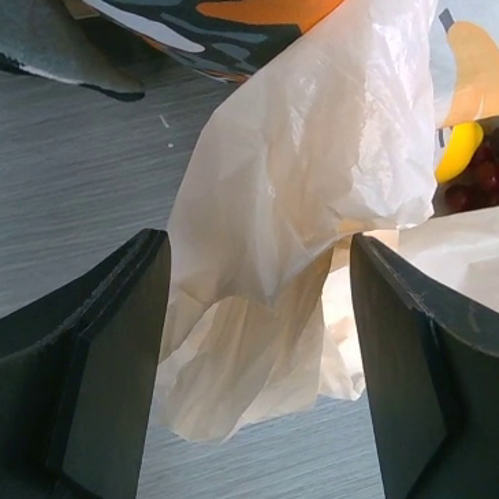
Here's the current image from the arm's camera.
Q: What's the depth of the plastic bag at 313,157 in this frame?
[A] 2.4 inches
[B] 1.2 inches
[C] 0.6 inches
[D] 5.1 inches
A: D
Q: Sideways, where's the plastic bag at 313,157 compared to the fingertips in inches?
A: right by 0.5 inches
